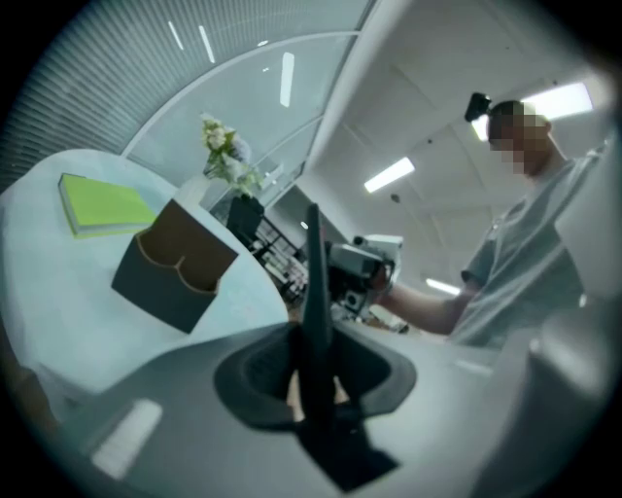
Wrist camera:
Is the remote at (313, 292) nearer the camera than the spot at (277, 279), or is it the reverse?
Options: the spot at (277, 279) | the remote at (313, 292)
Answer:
the remote at (313, 292)
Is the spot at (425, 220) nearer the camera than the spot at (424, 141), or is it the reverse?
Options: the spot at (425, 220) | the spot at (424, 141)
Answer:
the spot at (424, 141)
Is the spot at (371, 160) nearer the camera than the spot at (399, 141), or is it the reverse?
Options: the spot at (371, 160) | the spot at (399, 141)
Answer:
the spot at (399, 141)
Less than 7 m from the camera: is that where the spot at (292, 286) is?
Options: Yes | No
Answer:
Yes
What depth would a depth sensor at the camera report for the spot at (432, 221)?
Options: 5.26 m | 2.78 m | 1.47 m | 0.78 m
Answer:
2.78 m
